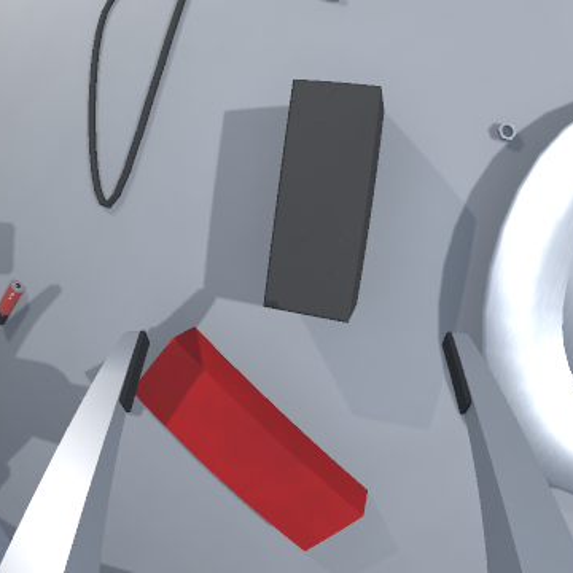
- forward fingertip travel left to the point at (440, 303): 0.084 meters
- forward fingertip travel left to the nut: 0.132 meters
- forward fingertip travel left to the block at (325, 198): 0.088 meters
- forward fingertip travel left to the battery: 0.130 meters
